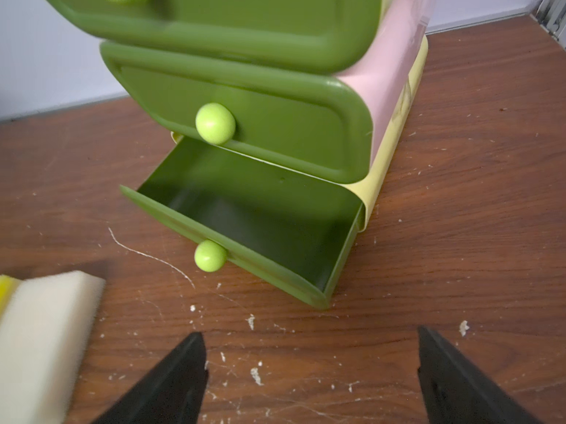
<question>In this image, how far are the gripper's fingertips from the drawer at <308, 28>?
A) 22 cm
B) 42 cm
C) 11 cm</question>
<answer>C)</answer>
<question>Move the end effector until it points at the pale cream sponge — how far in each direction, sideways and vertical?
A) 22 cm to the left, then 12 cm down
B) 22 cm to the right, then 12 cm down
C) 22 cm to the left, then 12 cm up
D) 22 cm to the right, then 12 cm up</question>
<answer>A)</answer>
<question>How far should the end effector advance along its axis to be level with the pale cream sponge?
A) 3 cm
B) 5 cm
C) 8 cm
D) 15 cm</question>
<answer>B)</answer>
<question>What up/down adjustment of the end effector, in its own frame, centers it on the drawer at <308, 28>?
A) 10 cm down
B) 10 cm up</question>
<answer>B)</answer>
